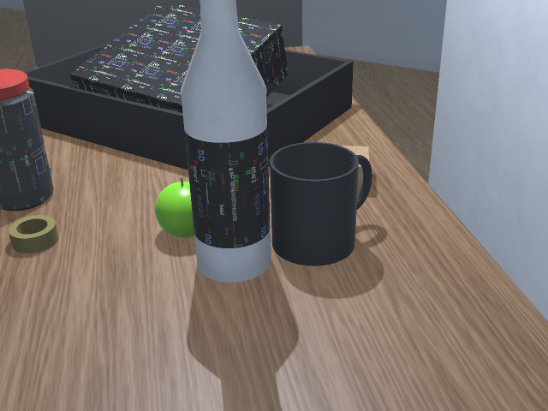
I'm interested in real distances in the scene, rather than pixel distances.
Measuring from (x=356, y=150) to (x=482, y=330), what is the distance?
314 mm

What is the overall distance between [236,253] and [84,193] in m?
0.27

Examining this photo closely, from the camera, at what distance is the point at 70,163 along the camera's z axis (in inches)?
35.64

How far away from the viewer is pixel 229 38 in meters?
0.57

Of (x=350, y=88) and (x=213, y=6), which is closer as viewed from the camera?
(x=213, y=6)

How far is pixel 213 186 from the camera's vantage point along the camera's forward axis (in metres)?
0.61

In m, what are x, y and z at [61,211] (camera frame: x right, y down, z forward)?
(-0.248, 0.008, 0.794)

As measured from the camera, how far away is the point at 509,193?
48.16 inches

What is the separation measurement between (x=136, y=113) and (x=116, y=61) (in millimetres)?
108

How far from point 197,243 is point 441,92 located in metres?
0.94

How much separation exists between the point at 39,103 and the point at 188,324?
52.6 centimetres

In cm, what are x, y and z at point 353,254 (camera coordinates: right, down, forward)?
(8.2, 5.1, 70.3)

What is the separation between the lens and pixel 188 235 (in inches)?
28.41

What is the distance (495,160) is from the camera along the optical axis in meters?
1.26

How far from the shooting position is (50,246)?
0.73 metres

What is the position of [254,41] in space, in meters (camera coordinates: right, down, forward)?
(-0.027, -0.227, 0.938)

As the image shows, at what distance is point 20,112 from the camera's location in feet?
2.44

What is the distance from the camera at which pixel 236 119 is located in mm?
583

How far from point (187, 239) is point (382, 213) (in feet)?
0.73
